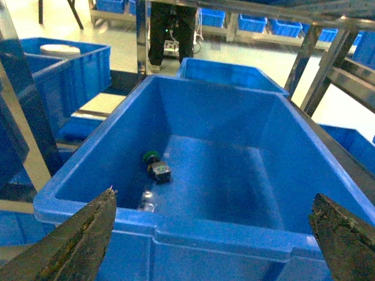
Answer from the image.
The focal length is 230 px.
* **the green button seen at [157, 167] forward separation from the jaw tips along the approach axis:** 13.1 inches
* **the green button seen at [157, 167] left-right offset from the gripper axis:** 3.5 inches left
